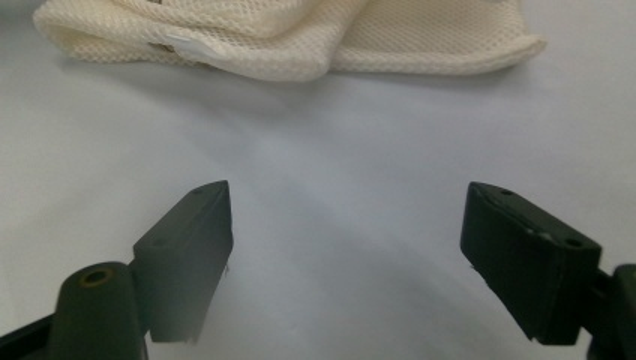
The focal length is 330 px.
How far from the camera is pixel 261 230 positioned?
0.460 ft

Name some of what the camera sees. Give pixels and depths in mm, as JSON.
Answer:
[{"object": "bag", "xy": [300, 38], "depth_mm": 169}]

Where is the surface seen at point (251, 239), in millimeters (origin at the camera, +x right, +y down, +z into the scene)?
(-28, 25, 138)

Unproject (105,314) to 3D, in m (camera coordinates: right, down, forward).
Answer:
(-0.034, 0.022, 0.052)

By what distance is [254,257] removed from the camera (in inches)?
5.29

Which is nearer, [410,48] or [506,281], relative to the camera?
[506,281]

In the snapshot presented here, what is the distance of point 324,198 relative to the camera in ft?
0.478

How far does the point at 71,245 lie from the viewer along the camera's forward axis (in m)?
0.142

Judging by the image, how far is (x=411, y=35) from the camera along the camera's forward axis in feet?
0.619

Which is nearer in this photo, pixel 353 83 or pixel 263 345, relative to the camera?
pixel 263 345

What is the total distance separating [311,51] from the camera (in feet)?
0.529

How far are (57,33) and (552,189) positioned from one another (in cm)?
27.2

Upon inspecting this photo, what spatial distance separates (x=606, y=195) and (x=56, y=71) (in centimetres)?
30.1

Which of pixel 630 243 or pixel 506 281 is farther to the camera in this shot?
pixel 630 243

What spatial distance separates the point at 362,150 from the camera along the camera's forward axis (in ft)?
0.516

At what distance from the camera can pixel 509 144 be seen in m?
0.154

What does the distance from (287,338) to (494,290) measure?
2.87 inches

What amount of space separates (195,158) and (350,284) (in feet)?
0.313
